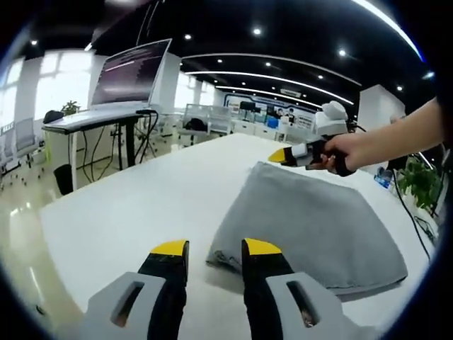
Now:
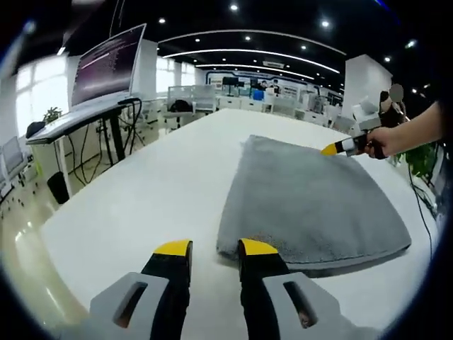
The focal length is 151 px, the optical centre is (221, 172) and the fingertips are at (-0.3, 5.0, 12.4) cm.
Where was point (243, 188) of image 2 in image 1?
[242, 209]
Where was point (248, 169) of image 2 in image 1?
[250, 193]
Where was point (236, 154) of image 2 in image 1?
[242, 177]
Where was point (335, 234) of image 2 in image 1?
[327, 263]
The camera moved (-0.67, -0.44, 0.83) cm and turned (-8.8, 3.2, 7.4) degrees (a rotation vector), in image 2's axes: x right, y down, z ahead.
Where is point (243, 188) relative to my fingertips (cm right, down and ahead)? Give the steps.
Match in image 1: (242, 209)
Lens distortion: small
With the camera's turn undone = (242, 209) rotated by (8.8, -3.2, -7.4) degrees = (236, 183)
Disparity in x = 236 - 243 = -7 px, too small to triangulate
Estimated depth ~ 20.5 cm
Right of the camera = (x - centre x) * depth / focal length = (243 - 221) * 20.5 / 151 = 3.0 cm
Down from the camera = (y - centre y) * depth / focal length = (188 - 172) * 20.5 / 151 = 2.2 cm
From the fingertips = (right, down, depth) - fingertips = (3.0, 2.2, 20.5) - (-0.3, 5.0, 12.4) = (3.3, -2.8, 8.1) cm
Between the fingers? no
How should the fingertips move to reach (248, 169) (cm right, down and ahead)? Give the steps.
Match in image 1: (250, 193)
Lens distortion: small
With the camera's turn undone = (250, 193) rotated by (8.8, -3.2, -7.4) degrees = (242, 166)
Disparity in x = 242 - 248 = -6 px, too small to triangulate
Estimated depth ~ 25.2 cm
Right of the camera = (x - centre x) * depth / focal length = (248 - 221) * 25.2 / 151 = 4.5 cm
Down from the camera = (y - centre y) * depth / focal length = (169 - 172) * 25.2 / 151 = -0.5 cm
From the fingertips = (right, down, depth) - fingertips = (4.5, -0.5, 25.2) - (-0.3, 5.0, 12.4) = (4.8, -5.5, 12.8) cm
Between the fingers? no
